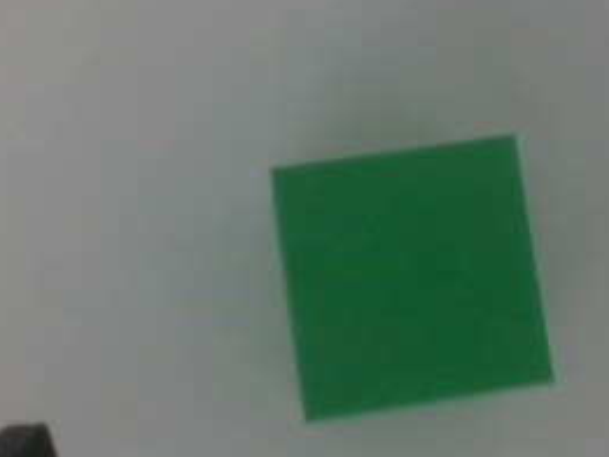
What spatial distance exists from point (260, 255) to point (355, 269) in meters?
0.057

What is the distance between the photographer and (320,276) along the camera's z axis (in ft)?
0.658

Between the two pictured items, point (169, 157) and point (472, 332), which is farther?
point (169, 157)

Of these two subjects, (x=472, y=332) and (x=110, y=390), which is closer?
(x=472, y=332)

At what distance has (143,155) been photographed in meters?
0.255

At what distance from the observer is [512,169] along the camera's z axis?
20.4cm

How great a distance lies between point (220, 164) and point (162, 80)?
0.025 m

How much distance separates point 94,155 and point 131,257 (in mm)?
26

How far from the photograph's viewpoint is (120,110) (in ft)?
0.840

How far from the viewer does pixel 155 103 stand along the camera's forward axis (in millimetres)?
257

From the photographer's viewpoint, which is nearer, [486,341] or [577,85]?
[486,341]

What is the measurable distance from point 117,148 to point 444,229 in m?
0.091

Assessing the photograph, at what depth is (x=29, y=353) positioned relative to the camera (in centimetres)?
24.9

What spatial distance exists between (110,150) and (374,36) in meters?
0.070

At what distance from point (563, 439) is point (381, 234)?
84 millimetres

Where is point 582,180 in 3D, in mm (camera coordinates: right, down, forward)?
(68, -12, 257)

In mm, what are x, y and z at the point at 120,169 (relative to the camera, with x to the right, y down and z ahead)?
(-44, -14, 254)

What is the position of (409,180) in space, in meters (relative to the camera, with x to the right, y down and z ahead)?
(0.020, -0.009, 0.202)

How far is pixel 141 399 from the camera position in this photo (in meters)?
0.248

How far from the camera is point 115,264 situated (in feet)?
0.826

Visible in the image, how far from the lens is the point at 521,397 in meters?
0.251
